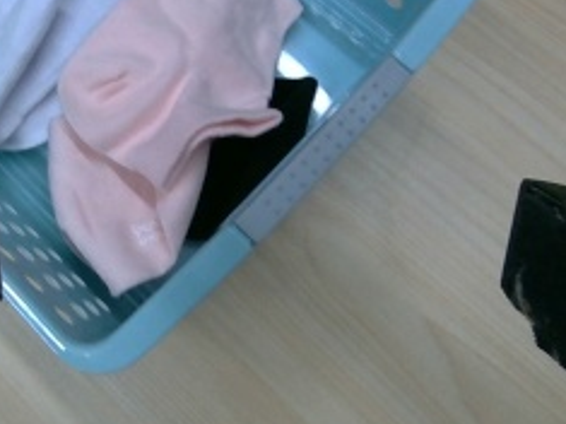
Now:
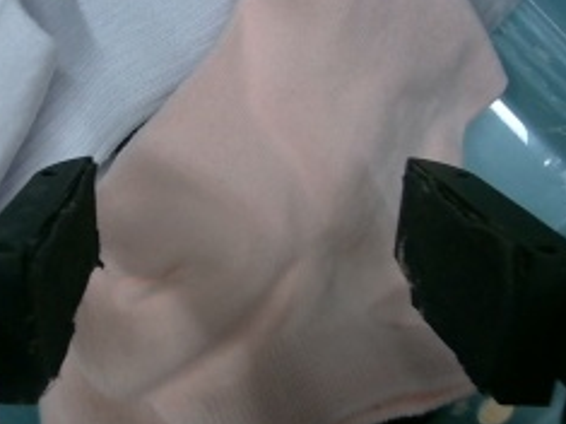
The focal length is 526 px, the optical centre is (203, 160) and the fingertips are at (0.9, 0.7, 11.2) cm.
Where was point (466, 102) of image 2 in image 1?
[281, 18]
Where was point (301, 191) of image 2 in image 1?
[186, 38]
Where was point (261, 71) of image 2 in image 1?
out of view
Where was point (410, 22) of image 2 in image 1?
out of view
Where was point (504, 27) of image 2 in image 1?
out of view
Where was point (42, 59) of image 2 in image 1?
out of view
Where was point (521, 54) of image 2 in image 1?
[315, 2]
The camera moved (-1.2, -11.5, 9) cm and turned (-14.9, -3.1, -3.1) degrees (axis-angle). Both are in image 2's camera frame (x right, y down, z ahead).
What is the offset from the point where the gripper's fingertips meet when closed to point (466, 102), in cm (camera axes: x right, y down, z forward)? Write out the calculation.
Same point in image 1: (281, 18)
Lens distortion: small
Without the rotation = (281, 18) rotated by (14.9, 3.1, 3.1) degrees = (334, -140)
Disparity in y = -140 − 102 = -242 px
Pixels from centre = -140 − 160 = -300 px
Depth = (focal length × move down − pixels from centre × move ahead) / disparity = (526 × (-11.5) − (-300) × 9) / (-242) = (-6049 − (-2700)) / (-242) = -3349 / (-242) = 13.8 cm
Right of the camera = (x − centre x) × depth / focal length = (466 − 203) × 13.8 / 526 = 6.9 cm
Down from the camera = (y − centre y) × depth / focal length = (102 − 160) × 13.8 / 526 = -1.5 cm
Offset = (right, down, depth) − fingertips = (6.9, -1.5, 13.8) − (0.9, 0.7, 11.2) = (6.0, -2.2, 2.6) cm
Between the fingers? no
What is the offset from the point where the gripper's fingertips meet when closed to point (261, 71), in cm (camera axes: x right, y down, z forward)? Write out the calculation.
Same point in image 1: out of view, so can't triangulate
Depth ≈ 12.8 cm
Right of the camera = (x − centre x) × depth / focal length = (261 − 203) × 12.8 / 526 = 1.4 cm
Down from the camera = (y − centre y) × depth / focal length = (71 − 160) × 12.8 / 526 = -2.2 cm
Offset = (right, down, depth) − fingertips = (1.4, -2.2, 12.8) − (0.9, 0.7, 11.2) = (0.5, -2.9, 1.6) cm
Between the fingers? no
